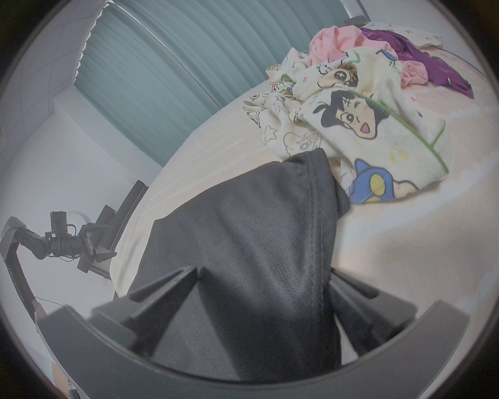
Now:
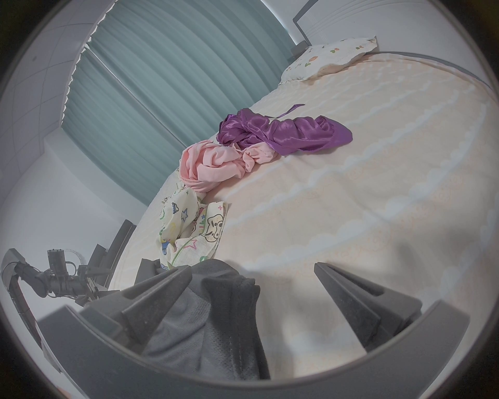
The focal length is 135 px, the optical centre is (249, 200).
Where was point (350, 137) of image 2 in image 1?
out of view
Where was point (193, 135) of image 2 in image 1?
[224, 90]
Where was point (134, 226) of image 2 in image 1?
[147, 187]
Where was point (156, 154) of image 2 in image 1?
[179, 108]
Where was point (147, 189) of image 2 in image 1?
[164, 148]
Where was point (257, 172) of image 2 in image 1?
[415, 88]
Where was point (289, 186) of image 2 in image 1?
out of view
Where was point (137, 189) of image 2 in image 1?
[153, 149]
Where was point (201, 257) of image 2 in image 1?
[450, 146]
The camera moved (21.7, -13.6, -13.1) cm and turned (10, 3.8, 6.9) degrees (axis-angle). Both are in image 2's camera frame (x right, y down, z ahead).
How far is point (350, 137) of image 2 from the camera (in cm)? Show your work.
Same point in image 1: out of view, so can't triangulate
Estimated depth ≈ 15.2 cm
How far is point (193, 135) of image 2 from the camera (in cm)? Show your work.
Same point in image 1: (224, 90)
Lens distortion: too large to triangulate
Estimated depth ≈ 148.9 cm
